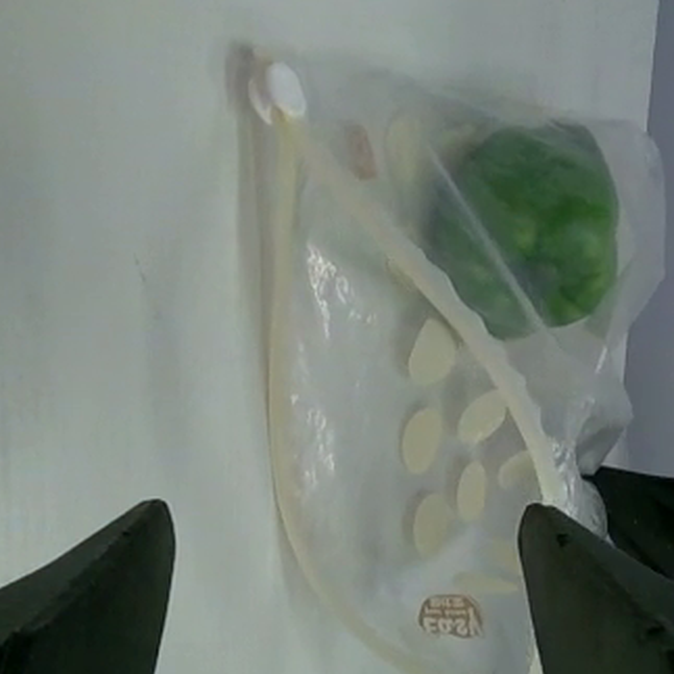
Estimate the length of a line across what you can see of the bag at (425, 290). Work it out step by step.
Real span: about 23.5 cm
Edges: (348, 625), (471, 95)
Span in pixels = sqrt((471 - 348)^2 + (625 - 95)^2) = 544 px
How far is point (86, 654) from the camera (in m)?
0.10
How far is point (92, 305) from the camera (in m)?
0.20
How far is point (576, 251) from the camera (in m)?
0.35
